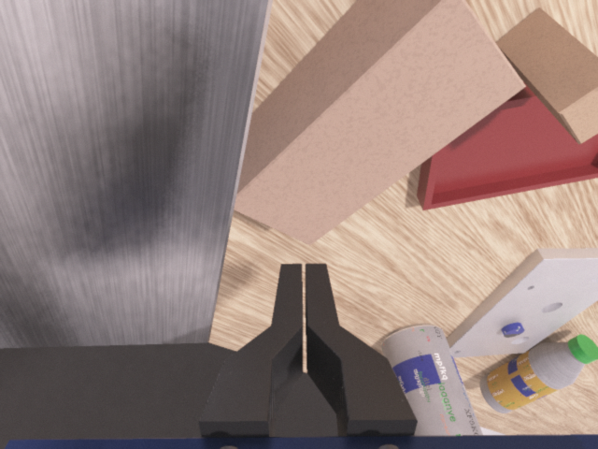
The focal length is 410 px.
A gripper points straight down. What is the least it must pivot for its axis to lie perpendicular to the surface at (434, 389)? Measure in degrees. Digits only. 90
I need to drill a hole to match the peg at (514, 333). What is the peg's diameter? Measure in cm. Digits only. 2.1
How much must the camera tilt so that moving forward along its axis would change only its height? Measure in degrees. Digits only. 51
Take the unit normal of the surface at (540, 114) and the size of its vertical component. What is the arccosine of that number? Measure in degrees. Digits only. 0
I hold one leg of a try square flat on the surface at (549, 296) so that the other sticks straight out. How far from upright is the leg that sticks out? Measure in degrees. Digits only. 0
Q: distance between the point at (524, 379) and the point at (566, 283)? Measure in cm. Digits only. 19.8
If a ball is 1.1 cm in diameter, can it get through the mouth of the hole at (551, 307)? yes
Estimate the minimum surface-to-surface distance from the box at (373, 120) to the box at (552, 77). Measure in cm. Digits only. 1.0
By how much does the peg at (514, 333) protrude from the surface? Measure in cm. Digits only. 0.7
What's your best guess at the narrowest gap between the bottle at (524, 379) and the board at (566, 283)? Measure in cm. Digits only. 1.2
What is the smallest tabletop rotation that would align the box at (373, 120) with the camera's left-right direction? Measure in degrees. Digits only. 47
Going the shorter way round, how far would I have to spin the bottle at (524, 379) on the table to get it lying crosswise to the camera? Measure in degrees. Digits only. 69
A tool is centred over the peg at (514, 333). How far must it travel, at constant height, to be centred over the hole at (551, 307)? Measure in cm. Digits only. 4.4
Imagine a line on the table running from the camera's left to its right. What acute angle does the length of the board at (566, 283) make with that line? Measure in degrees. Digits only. 80
